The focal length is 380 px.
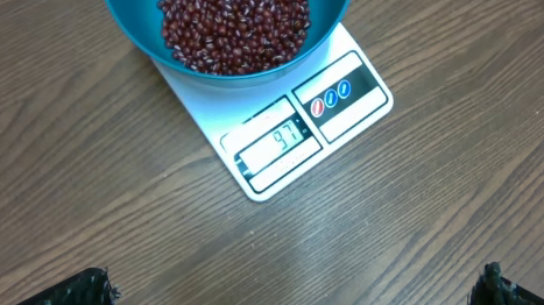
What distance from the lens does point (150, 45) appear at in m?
0.28

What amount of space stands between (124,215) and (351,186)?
192mm

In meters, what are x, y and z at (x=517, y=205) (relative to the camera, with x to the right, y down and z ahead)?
(0.221, 0.048, 0.324)

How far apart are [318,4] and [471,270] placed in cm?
25.9

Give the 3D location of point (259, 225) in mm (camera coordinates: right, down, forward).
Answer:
(-10, 61, 320)

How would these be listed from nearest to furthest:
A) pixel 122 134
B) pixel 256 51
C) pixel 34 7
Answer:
pixel 256 51, pixel 122 134, pixel 34 7

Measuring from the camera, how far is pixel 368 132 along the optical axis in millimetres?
335

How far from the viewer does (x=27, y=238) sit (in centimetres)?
31.7

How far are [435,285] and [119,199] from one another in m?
0.28

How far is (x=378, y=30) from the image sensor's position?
353 mm

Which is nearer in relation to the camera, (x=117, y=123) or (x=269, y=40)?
(x=269, y=40)

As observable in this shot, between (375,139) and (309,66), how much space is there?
8.7 cm

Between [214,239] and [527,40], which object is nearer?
[214,239]

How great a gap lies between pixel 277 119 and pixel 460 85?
0.18 m

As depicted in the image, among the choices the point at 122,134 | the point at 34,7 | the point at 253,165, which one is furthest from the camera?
the point at 34,7

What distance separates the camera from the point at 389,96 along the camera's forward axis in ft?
1.07

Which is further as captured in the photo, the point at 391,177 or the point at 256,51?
the point at 391,177

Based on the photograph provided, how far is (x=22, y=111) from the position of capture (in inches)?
13.26

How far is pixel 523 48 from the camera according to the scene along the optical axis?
351 millimetres

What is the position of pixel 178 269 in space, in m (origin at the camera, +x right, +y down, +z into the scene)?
(-0.076, 0.096, 0.313)

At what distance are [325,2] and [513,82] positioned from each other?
0.659 ft

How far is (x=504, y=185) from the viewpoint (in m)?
0.33

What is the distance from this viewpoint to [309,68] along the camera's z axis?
32.2 cm
